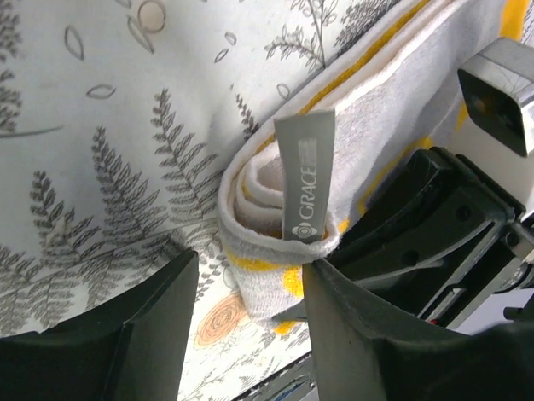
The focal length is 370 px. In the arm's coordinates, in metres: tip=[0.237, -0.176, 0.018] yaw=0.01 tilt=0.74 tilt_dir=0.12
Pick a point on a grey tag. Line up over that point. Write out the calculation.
Grey tag: pixel (304, 131)
Where the gripper would land: (248, 256)
Gap right in the image ≈ 0.010 m
Gap up in the image ≈ 0.063 m
Image right, in the arm's axes = (cos(yaw), sin(yaw)) = (cos(0.01), sin(0.01)) = (1.000, 0.010)
Image up, in the arm's axes = (-sin(yaw), cos(yaw)) = (-0.010, 1.000)
Move = gap right · image right + gap up · image up = 0.010 · (1.000, 0.010) + 0.063 · (-0.010, 1.000) = (0.009, 0.063) m
Target = tip + move = (0.237, -0.176) + (0.009, 0.063) = (0.246, -0.113) m
Length of the move = √(0.009² + 0.063²) = 0.064 m
Lined up before moving (within 0.02 m)? 0.064 ≥ 0.02, so no
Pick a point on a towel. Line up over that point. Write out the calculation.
Towel: pixel (387, 87)
Where the gripper would land: (248, 256)
Gap right in the image ≈ 0.080 m
Gap up in the image ≈ 0.045 m
Image right, in the arm's axes = (cos(yaw), sin(yaw)) = (cos(0.01), sin(0.01)) = (1.000, 0.010)
Image up, in the arm's axes = (-sin(yaw), cos(yaw)) = (-0.010, 1.000)
Move = gap right · image right + gap up · image up = 0.080 · (1.000, 0.010) + 0.045 · (-0.010, 1.000) = (0.080, 0.046) m
Target = tip + move = (0.237, -0.176) + (0.080, 0.046) = (0.317, -0.130) m
Length of the move = √(0.080² + 0.046²) = 0.092 m
Lined up before moving (within 0.02 m)? 0.092 ≥ 0.02, so no
